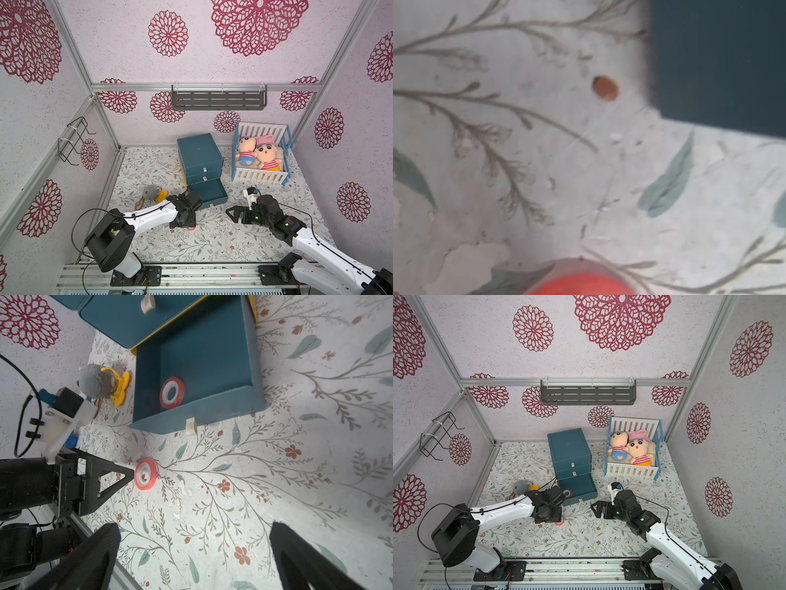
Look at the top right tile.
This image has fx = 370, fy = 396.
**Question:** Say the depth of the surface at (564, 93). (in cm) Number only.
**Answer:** 10.6

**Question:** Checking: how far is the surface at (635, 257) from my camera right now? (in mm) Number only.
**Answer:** 116

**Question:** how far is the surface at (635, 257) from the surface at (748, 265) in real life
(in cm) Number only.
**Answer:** 3.6

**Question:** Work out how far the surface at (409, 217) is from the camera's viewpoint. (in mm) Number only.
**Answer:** 97

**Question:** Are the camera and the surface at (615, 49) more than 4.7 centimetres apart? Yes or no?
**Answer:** Yes

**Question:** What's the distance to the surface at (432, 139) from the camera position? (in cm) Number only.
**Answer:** 9.7

